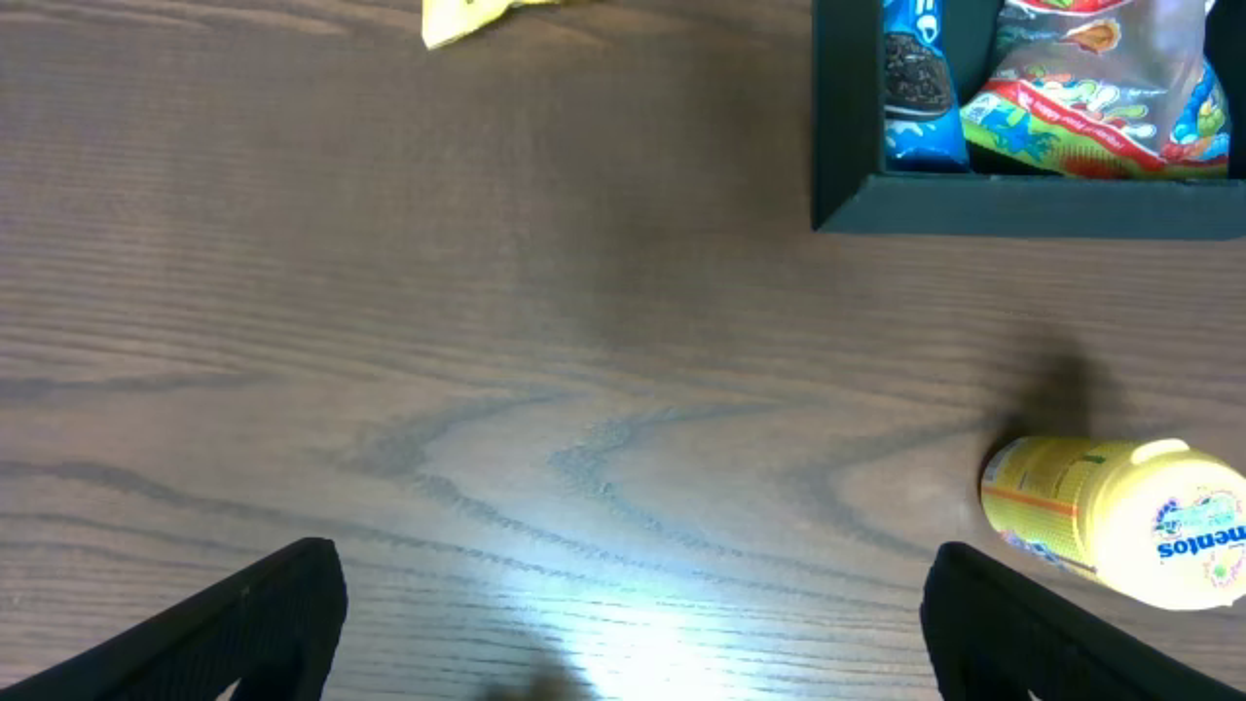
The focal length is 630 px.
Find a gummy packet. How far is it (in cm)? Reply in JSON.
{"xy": [1100, 106], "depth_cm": 27.0}
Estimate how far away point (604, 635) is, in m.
0.300
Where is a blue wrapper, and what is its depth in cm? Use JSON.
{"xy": [923, 137], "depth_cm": 25.9}
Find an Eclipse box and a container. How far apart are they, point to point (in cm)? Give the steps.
Eclipse box: at (871, 201), depth ≈ 26.6 cm
Container: at (1114, 507), depth ≈ 21.5 cm
Offset across the image ≈ 13.3 cm
Depth offset = 26.6 - 21.5 = 5.1 cm
Total distance = √(offset across the image² + depth offset²) = √(13.3² + 5.1²) = 14.2 cm
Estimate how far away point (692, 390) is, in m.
0.309
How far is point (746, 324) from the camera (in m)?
0.311
